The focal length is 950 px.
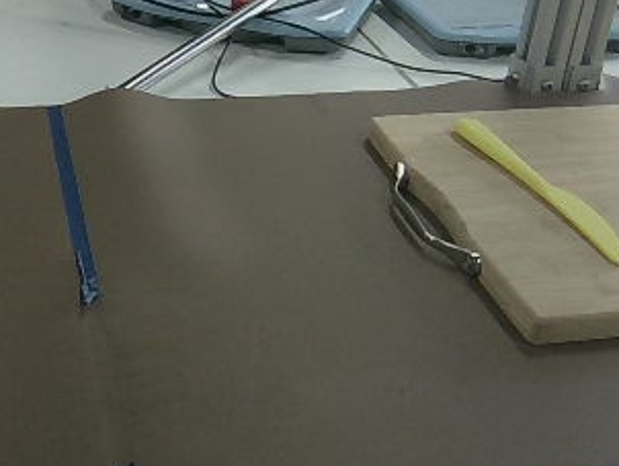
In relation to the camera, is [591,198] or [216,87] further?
[216,87]

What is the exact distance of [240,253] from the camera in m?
0.54

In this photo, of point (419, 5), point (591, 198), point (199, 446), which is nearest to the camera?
point (199, 446)

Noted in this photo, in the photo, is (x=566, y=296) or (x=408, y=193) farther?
(x=408, y=193)

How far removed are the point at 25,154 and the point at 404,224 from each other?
249 mm

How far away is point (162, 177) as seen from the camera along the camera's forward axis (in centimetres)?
60.3

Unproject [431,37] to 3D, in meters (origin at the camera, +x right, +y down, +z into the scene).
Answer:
(0.143, -0.230, 1.139)

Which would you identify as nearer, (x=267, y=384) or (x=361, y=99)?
(x=267, y=384)

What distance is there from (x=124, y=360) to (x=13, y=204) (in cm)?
16.0

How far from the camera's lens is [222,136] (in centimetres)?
66.0

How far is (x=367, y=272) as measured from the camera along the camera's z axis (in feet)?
1.76

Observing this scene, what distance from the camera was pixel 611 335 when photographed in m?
0.51

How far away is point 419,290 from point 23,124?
0.998 ft

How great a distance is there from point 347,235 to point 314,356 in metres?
0.12

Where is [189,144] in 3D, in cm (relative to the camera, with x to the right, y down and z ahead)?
(-8.2, -6.0, 64.6)

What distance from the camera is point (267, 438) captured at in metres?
0.42

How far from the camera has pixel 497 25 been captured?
1152 millimetres

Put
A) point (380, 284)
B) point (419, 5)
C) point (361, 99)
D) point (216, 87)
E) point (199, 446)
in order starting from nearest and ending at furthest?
point (199, 446)
point (380, 284)
point (361, 99)
point (216, 87)
point (419, 5)

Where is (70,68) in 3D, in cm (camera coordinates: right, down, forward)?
(-25.6, -17.6, 99.8)

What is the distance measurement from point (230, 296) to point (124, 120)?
21.9 centimetres

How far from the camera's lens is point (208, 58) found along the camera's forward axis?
1.06m

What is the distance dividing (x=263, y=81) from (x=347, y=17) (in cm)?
17.2

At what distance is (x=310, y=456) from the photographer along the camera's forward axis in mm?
412
